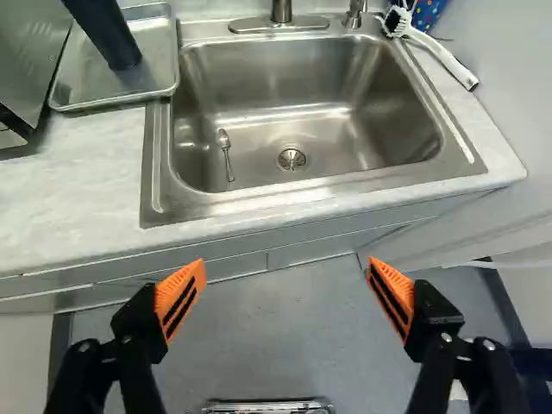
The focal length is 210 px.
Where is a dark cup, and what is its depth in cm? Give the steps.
Location: (103, 33)
Edge pixels: (90, 39), (122, 15)
Size in the image = √((122 − 90)² + (39 − 15)²) = 40 px
Physical size ≈ 7.8 cm
Distance = focal length × physical size ÷ size in the image = 210 × 7.8 ÷ 40 = 41.0 cm
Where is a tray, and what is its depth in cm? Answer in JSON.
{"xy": [113, 97], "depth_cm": 40.1}
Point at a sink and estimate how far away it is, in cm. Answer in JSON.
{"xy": [260, 72], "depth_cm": 58.1}
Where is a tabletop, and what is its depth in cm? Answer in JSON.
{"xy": [78, 191], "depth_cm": 33.9}
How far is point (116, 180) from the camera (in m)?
0.35
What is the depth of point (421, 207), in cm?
45.6
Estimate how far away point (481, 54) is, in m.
0.46
